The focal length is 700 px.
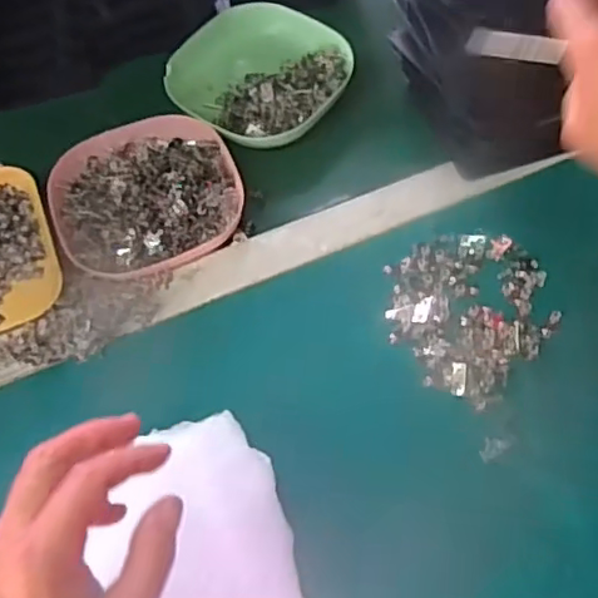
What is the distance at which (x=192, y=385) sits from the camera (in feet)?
1.60

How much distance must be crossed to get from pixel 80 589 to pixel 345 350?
24.2 cm

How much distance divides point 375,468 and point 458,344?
103 mm

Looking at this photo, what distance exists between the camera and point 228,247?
54.3cm

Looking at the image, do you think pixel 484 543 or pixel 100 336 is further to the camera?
pixel 100 336

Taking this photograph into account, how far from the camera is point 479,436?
45.8cm

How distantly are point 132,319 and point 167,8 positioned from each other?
28.4cm

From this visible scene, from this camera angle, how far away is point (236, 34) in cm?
62.5

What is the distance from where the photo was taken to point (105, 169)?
1.832 feet

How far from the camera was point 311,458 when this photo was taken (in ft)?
1.49

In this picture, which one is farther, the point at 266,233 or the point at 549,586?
the point at 266,233

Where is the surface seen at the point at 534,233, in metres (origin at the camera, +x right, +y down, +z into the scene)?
(0.183, -0.050, 0.516)

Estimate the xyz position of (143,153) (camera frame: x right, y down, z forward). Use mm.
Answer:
(-116, -114, 558)

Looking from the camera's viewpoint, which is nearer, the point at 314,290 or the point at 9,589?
the point at 9,589

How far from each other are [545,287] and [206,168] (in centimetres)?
27.9

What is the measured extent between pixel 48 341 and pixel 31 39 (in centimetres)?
26.4

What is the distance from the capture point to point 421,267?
0.51 m

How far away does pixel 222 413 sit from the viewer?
1.549 feet

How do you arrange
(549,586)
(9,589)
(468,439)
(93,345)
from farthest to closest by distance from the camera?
(93,345)
(468,439)
(549,586)
(9,589)

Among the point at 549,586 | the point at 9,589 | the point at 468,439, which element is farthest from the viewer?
the point at 468,439

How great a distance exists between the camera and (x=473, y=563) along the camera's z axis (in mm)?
426

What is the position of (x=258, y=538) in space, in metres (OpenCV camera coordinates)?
(-0.021, 0.143, 0.432)

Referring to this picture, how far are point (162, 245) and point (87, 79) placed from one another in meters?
0.22
